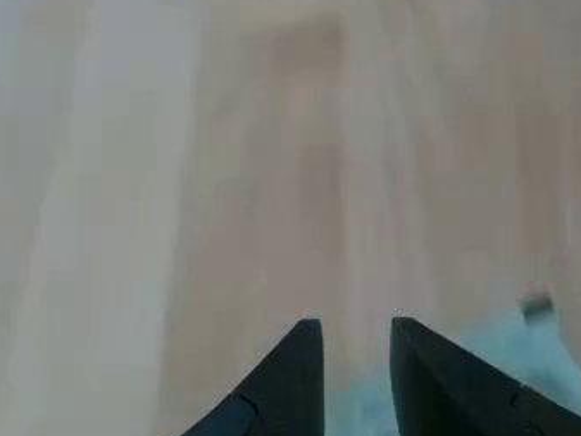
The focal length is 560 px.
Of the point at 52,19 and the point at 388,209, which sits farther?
the point at 52,19

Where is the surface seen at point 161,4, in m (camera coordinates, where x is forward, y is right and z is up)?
(0.203, -0.046, 0.077)

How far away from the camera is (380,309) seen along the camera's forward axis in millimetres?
133

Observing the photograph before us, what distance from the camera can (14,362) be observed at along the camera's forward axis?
0.502ft

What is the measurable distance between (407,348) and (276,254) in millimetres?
63

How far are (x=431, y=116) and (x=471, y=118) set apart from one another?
1.1 centimetres

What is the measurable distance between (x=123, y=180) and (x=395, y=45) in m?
0.092

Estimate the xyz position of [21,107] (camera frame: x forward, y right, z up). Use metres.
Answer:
(0.198, -0.094, 0.039)

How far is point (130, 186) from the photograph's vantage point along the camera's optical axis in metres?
0.170

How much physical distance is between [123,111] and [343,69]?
0.073 metres

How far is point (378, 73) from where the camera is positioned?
165 mm

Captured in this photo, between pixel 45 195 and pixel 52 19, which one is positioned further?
pixel 52 19

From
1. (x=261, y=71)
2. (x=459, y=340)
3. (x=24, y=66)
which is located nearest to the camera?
(x=459, y=340)

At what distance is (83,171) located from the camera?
178 mm

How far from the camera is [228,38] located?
18.7cm

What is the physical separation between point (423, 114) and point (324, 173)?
0.104 ft

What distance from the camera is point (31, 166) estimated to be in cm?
18.4

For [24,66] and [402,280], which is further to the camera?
[24,66]

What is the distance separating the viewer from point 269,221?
0.152 metres

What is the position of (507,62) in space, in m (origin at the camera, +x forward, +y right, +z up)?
(0.155, 0.061, 0.043)

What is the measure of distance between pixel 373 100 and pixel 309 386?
0.105 metres

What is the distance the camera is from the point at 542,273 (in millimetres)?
127

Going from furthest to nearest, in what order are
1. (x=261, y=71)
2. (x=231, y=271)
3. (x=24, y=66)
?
(x=24, y=66)
(x=261, y=71)
(x=231, y=271)
